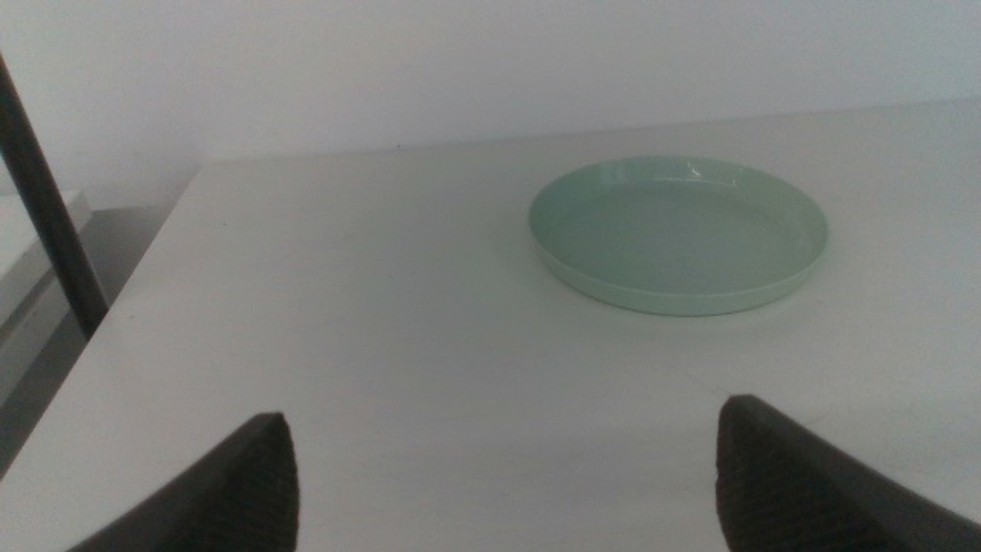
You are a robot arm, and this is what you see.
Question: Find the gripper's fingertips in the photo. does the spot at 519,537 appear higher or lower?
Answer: lower

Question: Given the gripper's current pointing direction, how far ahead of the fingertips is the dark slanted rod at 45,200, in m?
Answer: 0.286

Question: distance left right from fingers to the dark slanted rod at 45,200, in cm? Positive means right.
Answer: -25.5

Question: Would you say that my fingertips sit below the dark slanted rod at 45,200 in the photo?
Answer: yes

